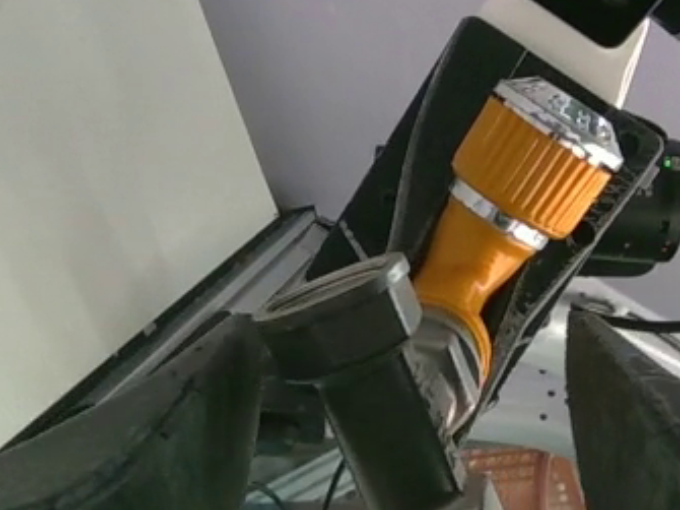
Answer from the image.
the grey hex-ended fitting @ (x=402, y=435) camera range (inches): 4.8
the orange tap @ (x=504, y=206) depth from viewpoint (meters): 0.195
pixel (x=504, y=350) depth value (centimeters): 20.1
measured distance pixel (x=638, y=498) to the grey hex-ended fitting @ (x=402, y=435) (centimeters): 4.8
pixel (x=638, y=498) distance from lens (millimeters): 79
